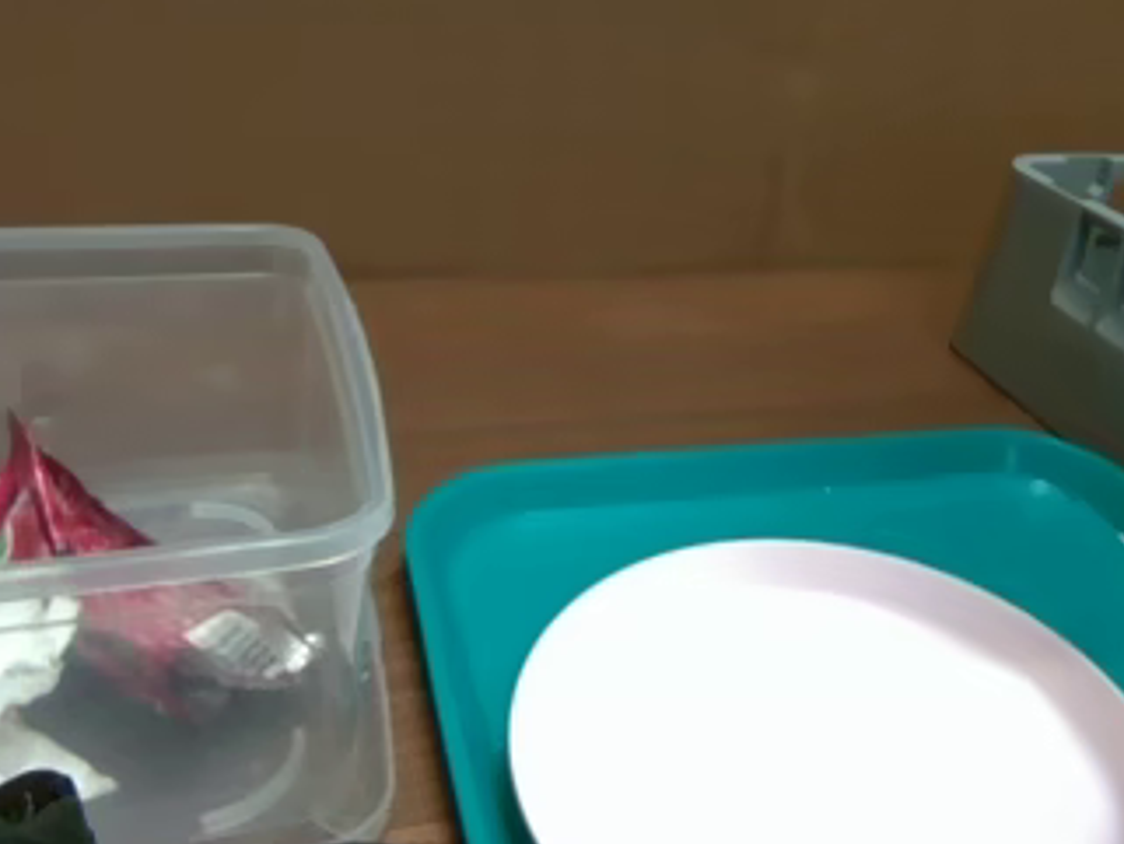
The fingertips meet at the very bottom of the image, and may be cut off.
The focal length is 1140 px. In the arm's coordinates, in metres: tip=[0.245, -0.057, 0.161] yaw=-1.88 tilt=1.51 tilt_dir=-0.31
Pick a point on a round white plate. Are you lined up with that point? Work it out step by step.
Round white plate: at (852, 793)
Going straight down, the gripper lands: below the image
Offset right in the image ≈ 0.079 m
Offset up in the image ≈ 0.164 m
Image right, in the arm's axes = (cos(yaw), sin(yaw)) = (cos(-1.88), sin(-1.88)) = (-0.304, -0.953)
Image up, in the arm's axes = (-sin(yaw), cos(yaw)) = (0.953, -0.304)
Move = offset right × image right + offset up × image up = 0.079 × (-0.304, -0.953) + 0.164 × (0.953, -0.304) = (0.132, -0.125) m
Goal = tip + move = (0.245, -0.057) + (0.132, -0.125) = (0.377, -0.182) m
Length of the move = √(0.132² + (-0.125)²) = 0.182 m
Lined up (within 0.02 m)? 0.182 ≥ 0.02, so no
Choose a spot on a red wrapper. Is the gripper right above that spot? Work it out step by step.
Red wrapper: at (183, 639)
Going straight down, the gripper lands: below the image
Offset right in the image ≈ -0.089 m
Offset up in the image ≈ 0.128 m
Image right, in the arm's axes = (cos(yaw), sin(yaw)) = (cos(-1.88), sin(-1.88)) = (-0.304, -0.953)
Image up, in the arm's axes = (-sin(yaw), cos(yaw)) = (0.953, -0.304)
Move = offset right × image right + offset up × image up = -0.089 × (-0.304, -0.953) + 0.128 × (0.953, -0.304) = (0.149, 0.046) m
Goal = tip + move = (0.245, -0.057) + (0.149, 0.046) = (0.394, -0.011) m
Length of the move = √(0.149² + 0.046²) = 0.156 m
Lined up (within 0.02 m)? 0.156 ≥ 0.02, so no
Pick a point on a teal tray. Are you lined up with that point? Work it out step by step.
Teal tray: at (1013, 513)
Going straight down, the gripper lands: below the image
Offset right in the image ≈ 0.172 m
Offset up in the image ≈ 0.327 m
Image right, in the arm's axes = (cos(yaw), sin(yaw)) = (cos(-1.88), sin(-1.88)) = (-0.304, -0.953)
Image up, in the arm's axes = (-sin(yaw), cos(yaw)) = (0.953, -0.304)
Move = offset right × image right + offset up × image up = 0.172 × (-0.304, -0.953) + 0.327 × (0.953, -0.304) = (0.259, -0.263) m
Goal = tip + move = (0.245, -0.057) + (0.259, -0.263) = (0.504, -0.320) m
Length of the move = √(0.259² + (-0.263)²) = 0.369 m
Lined up (within 0.02 m)? 0.369 ≥ 0.02, so no
